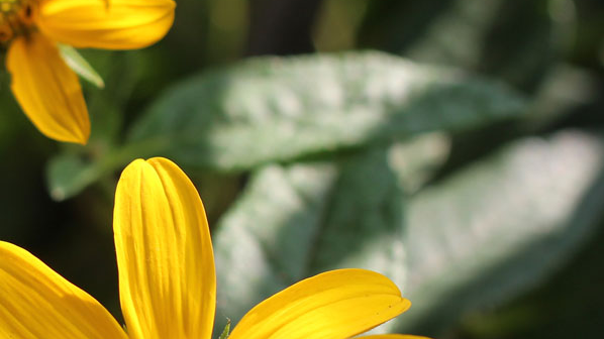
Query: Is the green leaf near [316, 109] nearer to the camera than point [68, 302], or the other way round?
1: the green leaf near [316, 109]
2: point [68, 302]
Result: 2
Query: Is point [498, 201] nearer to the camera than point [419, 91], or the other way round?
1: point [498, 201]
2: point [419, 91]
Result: 2
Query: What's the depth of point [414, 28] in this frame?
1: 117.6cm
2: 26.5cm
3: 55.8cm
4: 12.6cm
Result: 2
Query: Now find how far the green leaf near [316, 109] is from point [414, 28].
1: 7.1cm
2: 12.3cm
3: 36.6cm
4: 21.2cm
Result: 1
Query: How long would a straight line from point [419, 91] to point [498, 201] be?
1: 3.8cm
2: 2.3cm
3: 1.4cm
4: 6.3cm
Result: 1
